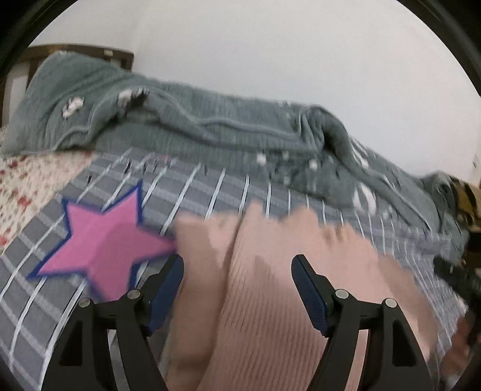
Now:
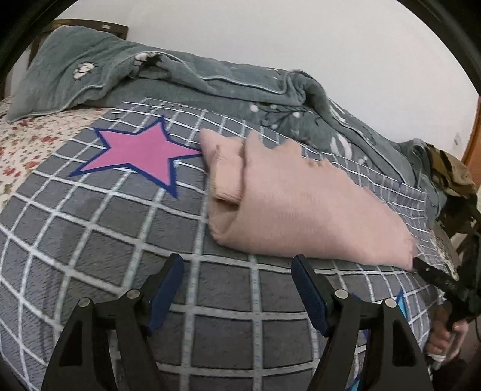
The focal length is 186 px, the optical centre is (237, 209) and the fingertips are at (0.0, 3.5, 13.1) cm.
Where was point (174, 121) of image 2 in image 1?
[152, 192]
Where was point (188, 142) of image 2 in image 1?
[165, 226]
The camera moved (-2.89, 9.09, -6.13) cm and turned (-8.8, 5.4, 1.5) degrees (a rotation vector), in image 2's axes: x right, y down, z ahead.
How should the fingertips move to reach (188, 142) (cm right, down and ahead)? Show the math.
In image 1: (165, 226)
Lens distortion: too large to triangulate
Depth: about 25.8 cm
Right of the camera: about -7.3 cm
Down from the camera: about -10.0 cm
From the fingertips = (right, down, depth) - fingertips = (-7.3, -10.0, 25.8) - (0.0, 3.5, 13.1) = (-7.3, -13.5, 12.7) cm
Would the fingertips close on that exact spot? no
